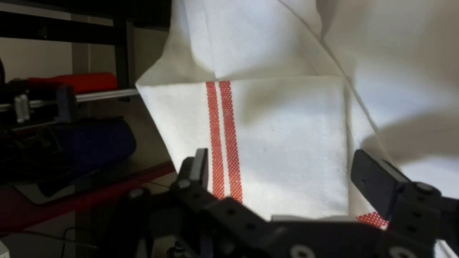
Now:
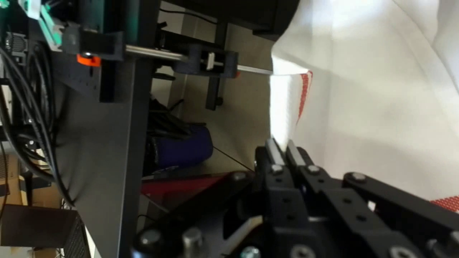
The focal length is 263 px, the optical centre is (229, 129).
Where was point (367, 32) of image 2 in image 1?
[248, 31]
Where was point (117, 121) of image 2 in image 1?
out of view
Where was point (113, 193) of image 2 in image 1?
out of view
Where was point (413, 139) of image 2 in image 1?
[315, 157]
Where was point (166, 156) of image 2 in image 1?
[81, 163]
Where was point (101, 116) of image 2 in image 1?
out of view
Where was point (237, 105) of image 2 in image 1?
hidden
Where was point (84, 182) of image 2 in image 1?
out of view
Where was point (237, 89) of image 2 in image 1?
hidden
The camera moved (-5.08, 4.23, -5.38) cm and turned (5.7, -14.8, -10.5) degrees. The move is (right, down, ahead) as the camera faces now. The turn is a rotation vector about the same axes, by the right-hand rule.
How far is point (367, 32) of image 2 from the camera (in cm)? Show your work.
In image 1: (248, 31)
Lens distortion: small
With the camera's turn undone = (248, 31) rotated by (-5.7, 14.8, 10.5) degrees = (333, 66)
Parallax in x = 333 − 367 = -34 px
Pixels from centre = 333 − 229 = 104 px
Depth = (focal length × move right − pixels from centre × move ahead) / parallax = (263 × (-5.08) − 104 × (-5.38)) / (-34) = (-1336.04 − (-559.52)) / (-34) = -776.52 / (-34) = 22.8 cm
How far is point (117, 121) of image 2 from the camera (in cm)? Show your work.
In image 1: out of view, so can't triangulate
Depth by eye ≈ 23.6 cm
